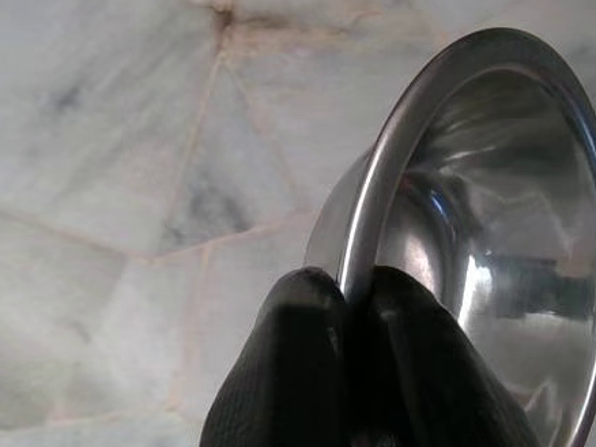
Query: Need depth of the small steel bowl at (505, 235) from the camera. (Unit: cm) Just the number.
Result: 17.9
Query: The spot at pixel (398, 301) vs the spot at pixel (215, 128), which is nearer the lens?
Result: spot at pixel (398, 301)
Query: Which is further off, the spot at pixel (534, 173) or the spot at pixel (170, 210)?
Result: spot at pixel (170, 210)
Query: Has the spot at pixel (350, 224) got more than 20 cm of space between it and the camera?
Result: no
Query: Distance from camera to the spot at pixel (63, 81): does it exceed 50 cm?
Result: yes
Query: Calculate the distance from the small steel bowl at (505, 235) to the spot at pixel (534, 173). (Unit: cm) Just the number.
Result: 2.2
